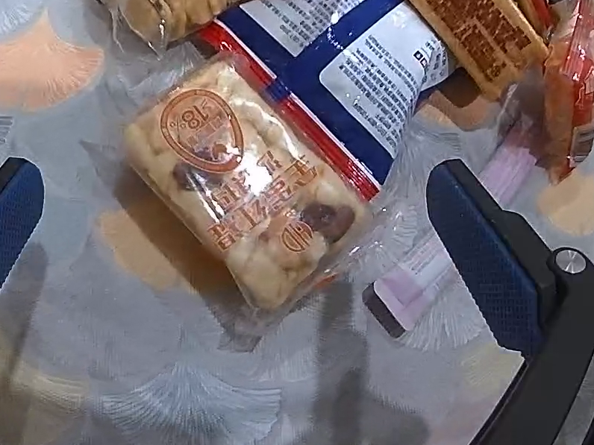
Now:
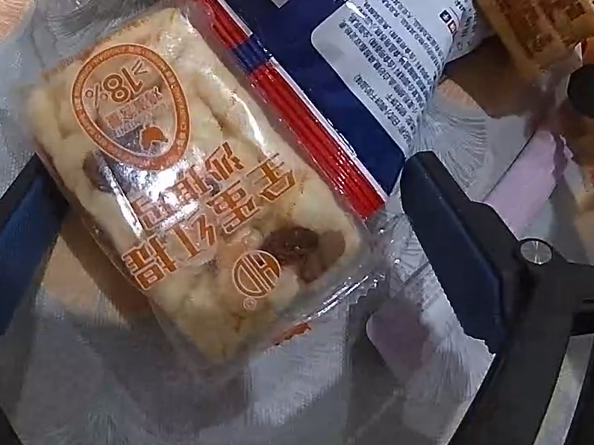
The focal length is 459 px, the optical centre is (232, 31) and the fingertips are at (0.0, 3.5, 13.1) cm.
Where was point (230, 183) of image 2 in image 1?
[274, 177]
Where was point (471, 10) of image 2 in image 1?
[440, 48]
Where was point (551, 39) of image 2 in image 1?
[505, 66]
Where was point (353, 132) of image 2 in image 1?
[353, 141]
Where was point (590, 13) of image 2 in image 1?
[536, 43]
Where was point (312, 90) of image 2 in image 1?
[322, 114]
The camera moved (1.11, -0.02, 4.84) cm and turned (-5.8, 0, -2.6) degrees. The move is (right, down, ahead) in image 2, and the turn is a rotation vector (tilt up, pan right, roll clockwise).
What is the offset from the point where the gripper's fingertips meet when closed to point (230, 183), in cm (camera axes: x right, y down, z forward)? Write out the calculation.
Same point in image 1: (274, 177)
Lens distortion: small
Without the rotation = (274, 177) rotated by (5.8, 0, 2.6) degrees = (267, 129)
Disparity in y = 129 - 183 = -54 px
Pixels from centre = 129 - 31 = 98 px
Depth = (focal length * move down - pixels from centre * move ahead) / disparity = (459 * (-0.02) - 98 * 4.84) / (-54) = (-9.18 - 474.32) / (-54) = -483.5 / (-54) = 9.0 cm
Right of the camera = (x - centre x) * depth / focal length = (230 - 232) * 9.0 / 459 = 0.0 cm
Down from the camera = (y - centre y) * depth / focal length = (183 - 31) * 9.0 / 459 = 3.0 cm
From the fingertips = (right, down, depth) - fingertips = (0.0, 3.0, 9.0) - (0.0, 3.5, 13.1) = (0.0, -0.5, -4.1) cm
Between the fingers? maybe
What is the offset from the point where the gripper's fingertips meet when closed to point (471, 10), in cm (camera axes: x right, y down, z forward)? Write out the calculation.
Same point in image 1: (440, 48)
Lens distortion: too large to triangulate
Depth ≈ 13.8 cm
Right of the camera ≈ 7.9 cm
Down from the camera ≈ -0.7 cm
From the fingertips = (right, down, depth) - fingertips = (7.9, -0.7, 13.8) - (0.0, 3.5, 13.1) = (7.9, -4.2, 0.7) cm
Between the fingers? no
